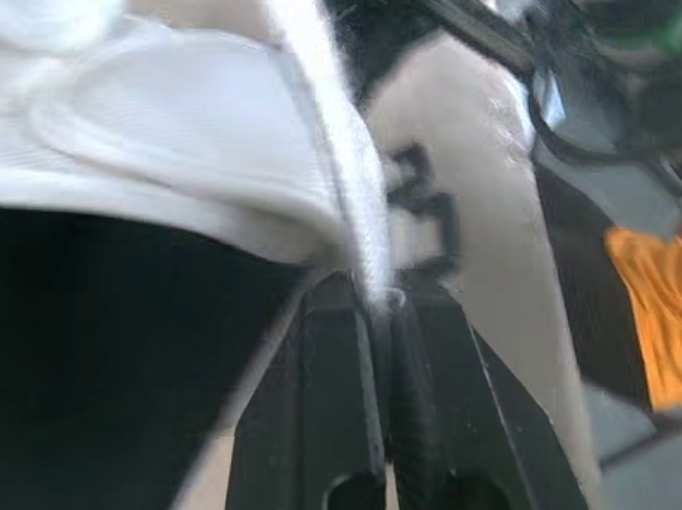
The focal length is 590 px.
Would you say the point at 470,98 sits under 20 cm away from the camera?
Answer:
no
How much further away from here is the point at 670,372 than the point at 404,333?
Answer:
84.0 cm
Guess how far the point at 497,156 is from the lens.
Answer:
40.0 cm
